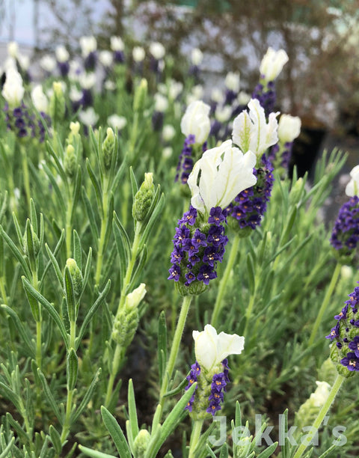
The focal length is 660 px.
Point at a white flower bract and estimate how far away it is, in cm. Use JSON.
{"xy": [221, 176], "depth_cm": 20.6}
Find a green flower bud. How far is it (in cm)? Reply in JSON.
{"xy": [128, 317], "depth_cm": 23.4}
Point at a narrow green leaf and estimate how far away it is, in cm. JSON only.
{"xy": [47, 308], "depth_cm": 22.4}
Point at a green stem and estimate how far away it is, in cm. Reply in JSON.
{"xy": [120, 307], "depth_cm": 25.4}
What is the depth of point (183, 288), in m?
0.23
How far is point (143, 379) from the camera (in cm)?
34.1
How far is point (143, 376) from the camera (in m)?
0.34
